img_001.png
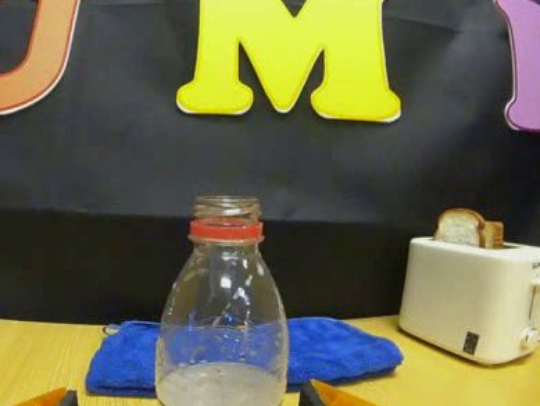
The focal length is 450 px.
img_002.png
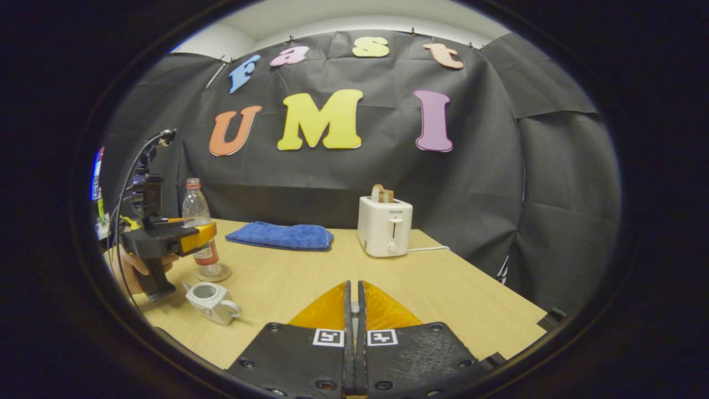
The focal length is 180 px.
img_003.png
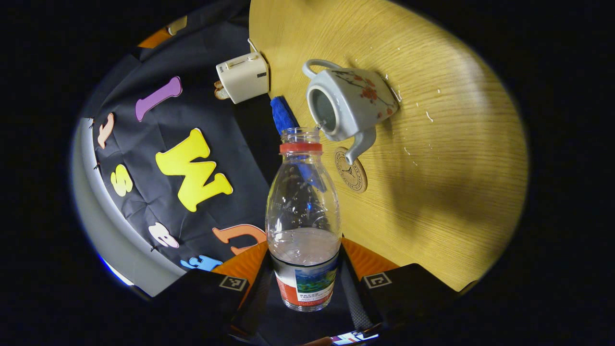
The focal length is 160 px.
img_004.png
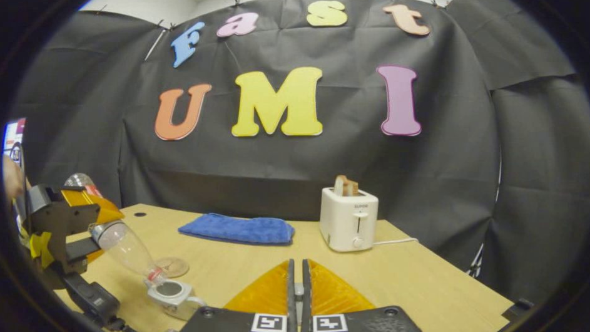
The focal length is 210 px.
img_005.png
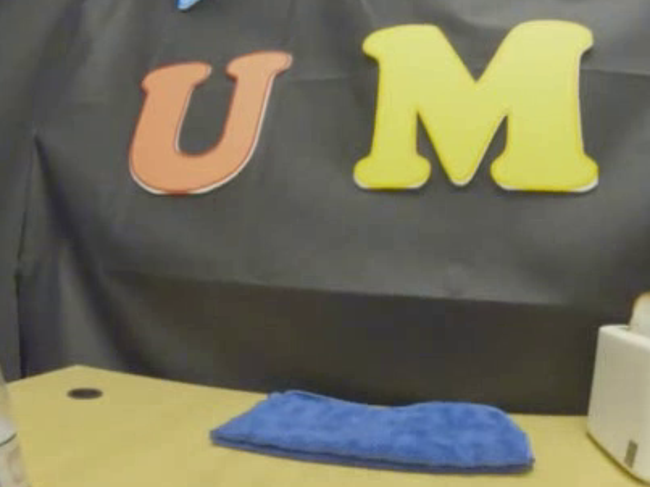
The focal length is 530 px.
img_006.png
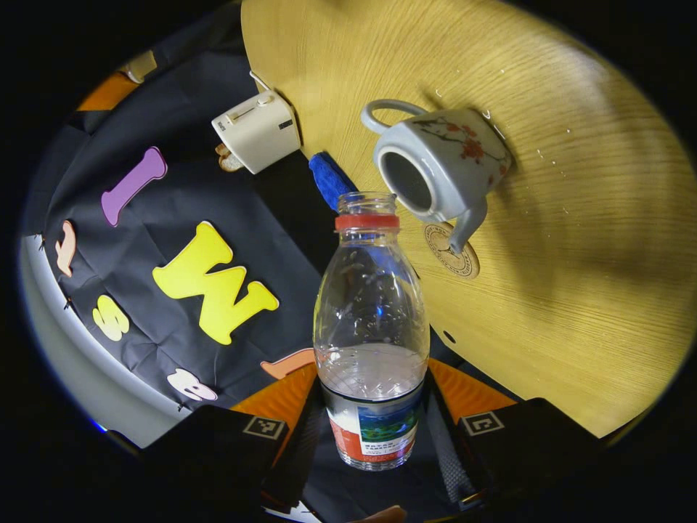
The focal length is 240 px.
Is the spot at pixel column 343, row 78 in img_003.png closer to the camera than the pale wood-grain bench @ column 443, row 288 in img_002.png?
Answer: Yes
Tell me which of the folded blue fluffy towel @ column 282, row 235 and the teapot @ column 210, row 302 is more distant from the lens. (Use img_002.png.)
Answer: The folded blue fluffy towel
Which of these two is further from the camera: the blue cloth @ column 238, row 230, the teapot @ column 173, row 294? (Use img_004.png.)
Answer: The blue cloth
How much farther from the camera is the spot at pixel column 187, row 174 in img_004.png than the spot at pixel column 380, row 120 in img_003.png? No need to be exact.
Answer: 67 centimetres
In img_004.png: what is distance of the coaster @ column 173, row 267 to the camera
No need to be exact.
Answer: About 33 centimetres
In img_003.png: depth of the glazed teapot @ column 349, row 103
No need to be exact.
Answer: About 10 centimetres
